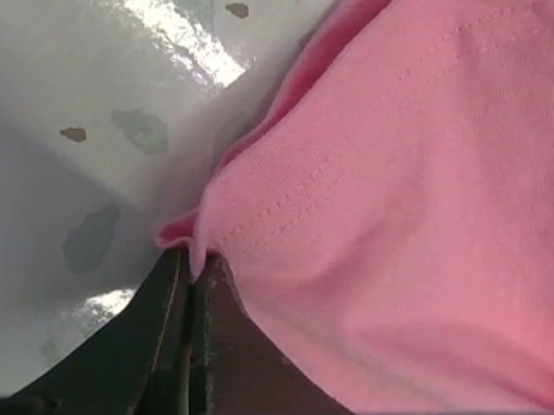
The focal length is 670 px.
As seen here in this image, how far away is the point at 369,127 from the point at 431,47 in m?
0.023

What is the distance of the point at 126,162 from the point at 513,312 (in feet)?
0.381

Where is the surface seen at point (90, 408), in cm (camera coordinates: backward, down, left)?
(-7.0, 2.1, 2.0)

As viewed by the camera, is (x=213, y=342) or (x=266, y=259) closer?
(x=213, y=342)

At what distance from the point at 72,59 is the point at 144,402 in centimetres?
7.6

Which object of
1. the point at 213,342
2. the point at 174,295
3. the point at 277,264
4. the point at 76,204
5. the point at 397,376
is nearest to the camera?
the point at 213,342

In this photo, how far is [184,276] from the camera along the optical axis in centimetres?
12.7

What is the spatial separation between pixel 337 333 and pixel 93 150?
0.250ft

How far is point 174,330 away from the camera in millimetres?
101

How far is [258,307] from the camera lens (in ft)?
0.521

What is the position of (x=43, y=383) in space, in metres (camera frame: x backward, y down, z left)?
(-0.079, 0.021, 0.028)

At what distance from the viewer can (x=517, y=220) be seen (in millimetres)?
179

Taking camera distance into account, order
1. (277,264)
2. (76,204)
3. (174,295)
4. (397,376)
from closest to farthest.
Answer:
(174,295) < (76,204) < (277,264) < (397,376)

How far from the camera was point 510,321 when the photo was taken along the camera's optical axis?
0.191 meters

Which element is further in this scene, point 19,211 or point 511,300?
point 511,300

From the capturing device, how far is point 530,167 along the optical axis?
0.568 feet

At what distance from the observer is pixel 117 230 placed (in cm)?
14.3

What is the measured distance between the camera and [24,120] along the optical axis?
126mm

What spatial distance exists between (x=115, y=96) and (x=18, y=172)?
0.024 metres

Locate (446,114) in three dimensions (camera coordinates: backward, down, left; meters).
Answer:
(-0.162, -0.023, -0.040)

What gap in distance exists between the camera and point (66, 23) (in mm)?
122

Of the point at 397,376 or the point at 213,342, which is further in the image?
the point at 397,376

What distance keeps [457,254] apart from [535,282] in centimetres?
2.7
